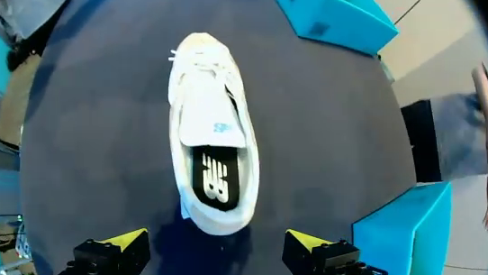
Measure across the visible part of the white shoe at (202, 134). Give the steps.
Actual span: about 8.5 cm
Edges: (170, 139), (252, 128)
Span in the image = sqrt((252 - 170)^2 + (139 - 128)^2) = 83 px
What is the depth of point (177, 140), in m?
0.181
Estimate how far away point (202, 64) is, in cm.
20.4
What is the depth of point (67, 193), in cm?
24.3
